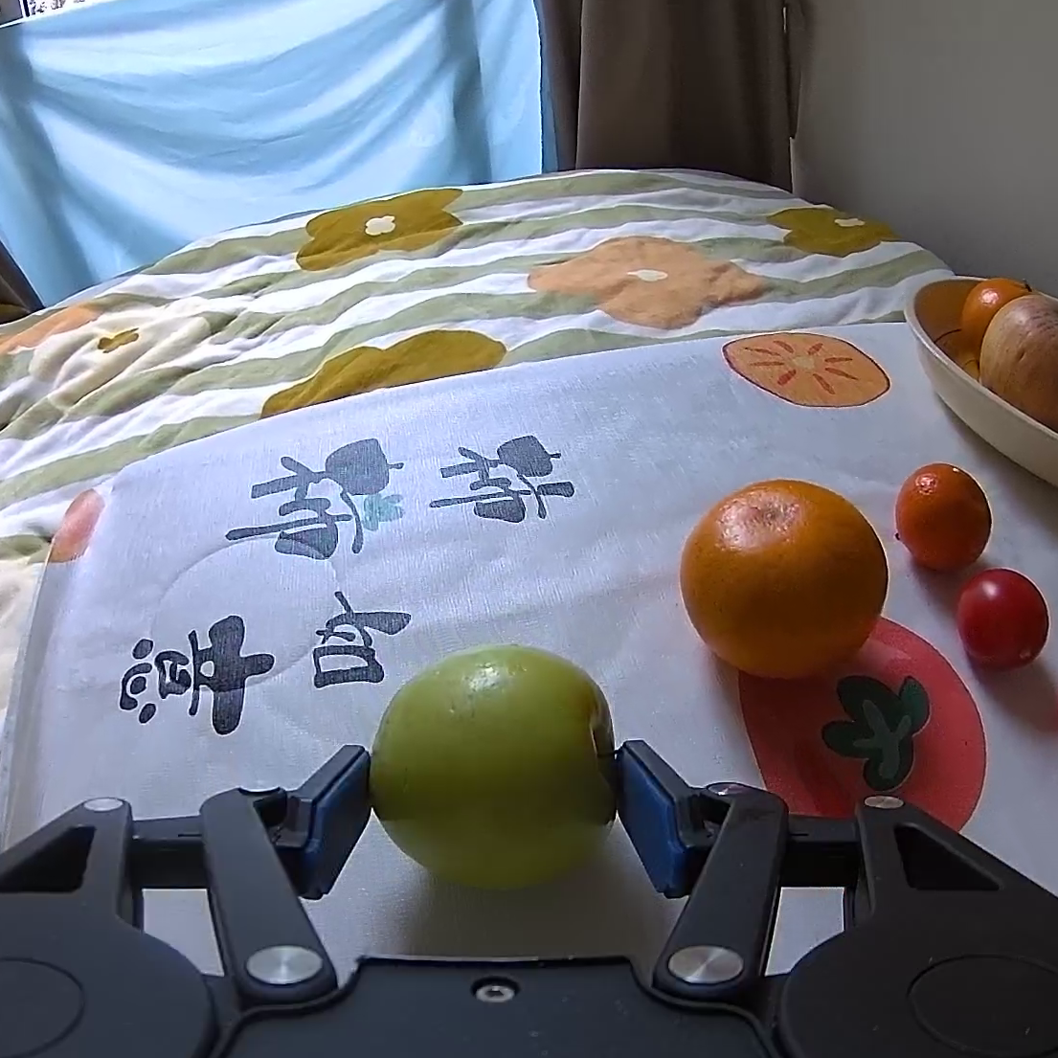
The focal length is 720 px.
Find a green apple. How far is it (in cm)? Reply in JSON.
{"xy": [494, 765], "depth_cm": 12.6}
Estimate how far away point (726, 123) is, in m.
1.22
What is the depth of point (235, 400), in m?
0.72
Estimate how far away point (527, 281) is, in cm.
81.8
